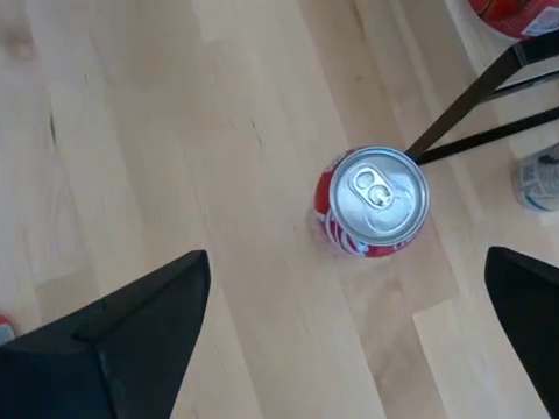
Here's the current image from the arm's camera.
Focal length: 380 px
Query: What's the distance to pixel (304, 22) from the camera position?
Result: Roughly 35.0 cm.
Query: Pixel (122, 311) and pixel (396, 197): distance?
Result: Roughly 16.1 cm.
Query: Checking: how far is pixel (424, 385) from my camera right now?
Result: Roughly 30.0 cm.
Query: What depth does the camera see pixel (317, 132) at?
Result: Roughly 33.4 cm.
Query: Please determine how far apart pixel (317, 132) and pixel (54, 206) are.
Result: Roughly 22.9 cm.
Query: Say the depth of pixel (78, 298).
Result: Roughly 31.7 cm.
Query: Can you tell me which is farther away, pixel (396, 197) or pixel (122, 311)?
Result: Pixel (396, 197).
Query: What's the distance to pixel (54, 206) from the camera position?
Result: Roughly 32.9 cm.
